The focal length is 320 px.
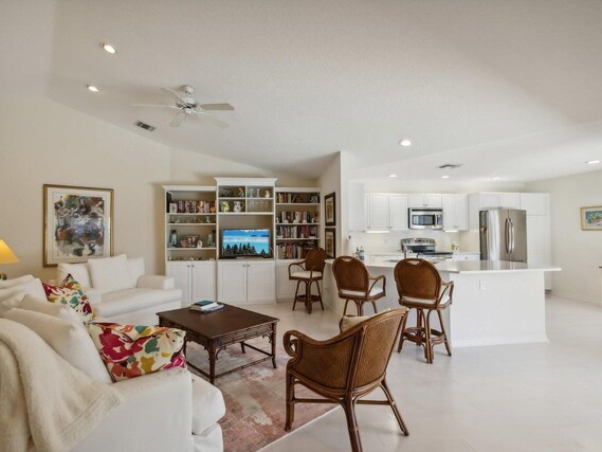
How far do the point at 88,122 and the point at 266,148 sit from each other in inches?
115

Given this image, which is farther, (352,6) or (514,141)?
(514,141)

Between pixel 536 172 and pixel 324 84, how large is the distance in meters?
4.95

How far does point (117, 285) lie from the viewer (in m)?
4.32

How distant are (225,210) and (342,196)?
88.7 inches

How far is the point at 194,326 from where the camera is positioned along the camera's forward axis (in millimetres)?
2769

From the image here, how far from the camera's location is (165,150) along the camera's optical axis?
19.1 ft

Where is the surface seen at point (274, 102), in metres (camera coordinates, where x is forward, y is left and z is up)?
(3.63, 0.31, 1.42)

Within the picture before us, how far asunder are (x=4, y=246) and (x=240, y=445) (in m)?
3.38

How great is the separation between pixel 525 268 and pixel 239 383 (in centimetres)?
334

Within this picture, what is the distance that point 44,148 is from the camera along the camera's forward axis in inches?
183

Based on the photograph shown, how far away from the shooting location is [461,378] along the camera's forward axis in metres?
2.87

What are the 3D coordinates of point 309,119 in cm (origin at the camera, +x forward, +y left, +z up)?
(391, -10, 132)

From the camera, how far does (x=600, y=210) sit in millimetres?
5837

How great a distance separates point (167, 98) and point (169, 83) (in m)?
0.62

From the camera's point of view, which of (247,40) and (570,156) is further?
(570,156)

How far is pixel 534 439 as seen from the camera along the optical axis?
6.73ft

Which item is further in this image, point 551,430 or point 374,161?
point 374,161

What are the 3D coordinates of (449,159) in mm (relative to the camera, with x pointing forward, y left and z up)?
(4894, -2234, 1010)

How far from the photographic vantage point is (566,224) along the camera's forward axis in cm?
641

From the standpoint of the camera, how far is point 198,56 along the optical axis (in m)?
2.97

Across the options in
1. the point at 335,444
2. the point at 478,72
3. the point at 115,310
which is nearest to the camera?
the point at 335,444

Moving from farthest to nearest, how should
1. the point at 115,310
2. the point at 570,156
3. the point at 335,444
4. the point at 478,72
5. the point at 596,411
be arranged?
the point at 570,156
the point at 115,310
the point at 478,72
the point at 596,411
the point at 335,444
